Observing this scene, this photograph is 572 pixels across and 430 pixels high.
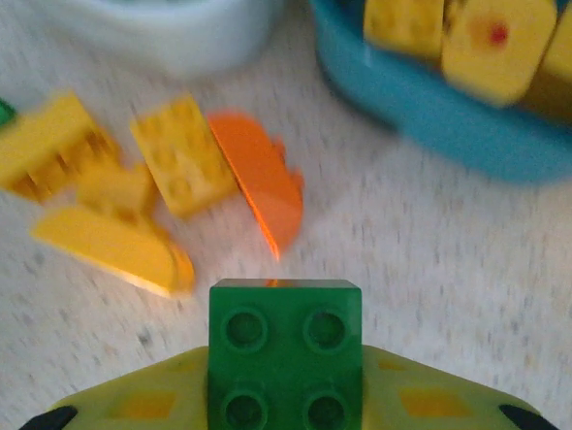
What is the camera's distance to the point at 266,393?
76 millimetres

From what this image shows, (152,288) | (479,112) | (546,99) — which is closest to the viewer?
(479,112)

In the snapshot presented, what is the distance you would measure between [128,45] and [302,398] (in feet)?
0.506

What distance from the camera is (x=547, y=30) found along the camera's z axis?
162 millimetres

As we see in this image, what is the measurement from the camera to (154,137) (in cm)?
16.7

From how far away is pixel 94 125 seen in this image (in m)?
0.159

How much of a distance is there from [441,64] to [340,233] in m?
0.083

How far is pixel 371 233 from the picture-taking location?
179mm

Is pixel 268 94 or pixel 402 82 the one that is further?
pixel 268 94

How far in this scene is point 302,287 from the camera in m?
0.079

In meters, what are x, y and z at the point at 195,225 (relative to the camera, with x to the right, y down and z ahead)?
(-0.043, 0.005, 0.179)

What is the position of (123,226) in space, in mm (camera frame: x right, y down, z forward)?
(-64, 5, 147)

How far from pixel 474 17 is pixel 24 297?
0.773 feet

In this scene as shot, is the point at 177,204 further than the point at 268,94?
No

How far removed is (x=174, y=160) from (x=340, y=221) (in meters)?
0.081

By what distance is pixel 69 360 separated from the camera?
0.545 ft

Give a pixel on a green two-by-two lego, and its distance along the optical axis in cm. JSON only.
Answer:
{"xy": [285, 362], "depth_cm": 7.7}

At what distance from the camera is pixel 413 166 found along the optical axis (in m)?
0.186
